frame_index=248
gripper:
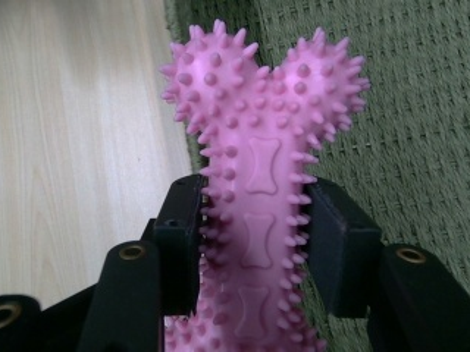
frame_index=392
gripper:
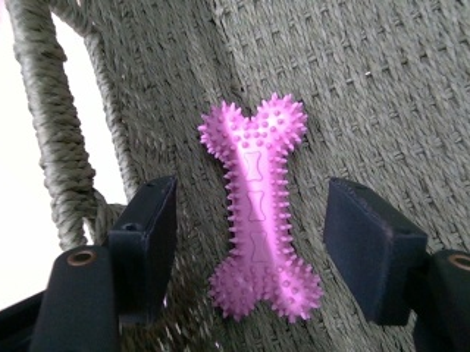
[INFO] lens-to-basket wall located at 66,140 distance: 9.2 cm
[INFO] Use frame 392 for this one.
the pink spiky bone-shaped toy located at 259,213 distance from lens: 16.7 cm
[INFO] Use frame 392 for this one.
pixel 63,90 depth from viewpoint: 10.0 cm
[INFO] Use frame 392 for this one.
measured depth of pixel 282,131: 17.1 cm
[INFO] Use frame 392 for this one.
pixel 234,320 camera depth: 18.8 cm
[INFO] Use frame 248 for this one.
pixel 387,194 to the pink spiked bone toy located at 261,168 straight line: 20.2 cm
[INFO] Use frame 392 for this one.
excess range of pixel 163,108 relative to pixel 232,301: 3.8 cm
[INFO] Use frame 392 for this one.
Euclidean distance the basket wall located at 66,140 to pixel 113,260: 4.5 cm
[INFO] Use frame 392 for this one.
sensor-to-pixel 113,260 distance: 6.8 cm
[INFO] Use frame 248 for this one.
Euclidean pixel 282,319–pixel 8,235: 29.9 cm
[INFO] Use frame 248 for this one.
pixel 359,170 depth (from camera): 25.5 cm
